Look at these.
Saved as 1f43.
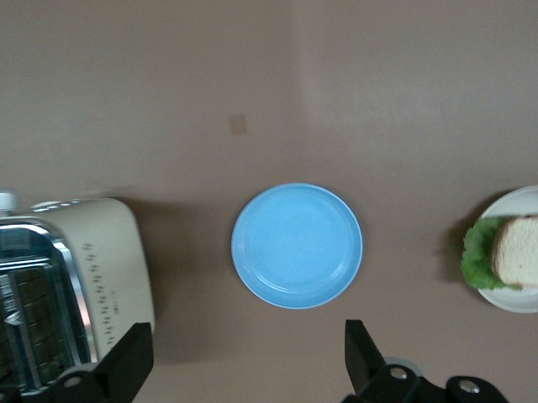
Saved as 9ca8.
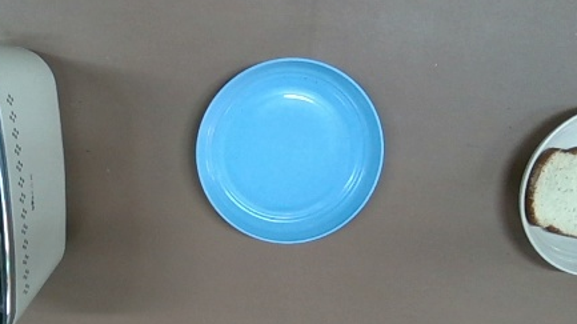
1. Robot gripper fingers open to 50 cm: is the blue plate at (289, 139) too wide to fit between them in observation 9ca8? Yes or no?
no
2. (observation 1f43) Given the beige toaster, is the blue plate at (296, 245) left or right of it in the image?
right
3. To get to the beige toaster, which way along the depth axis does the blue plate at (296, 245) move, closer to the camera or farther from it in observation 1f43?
closer
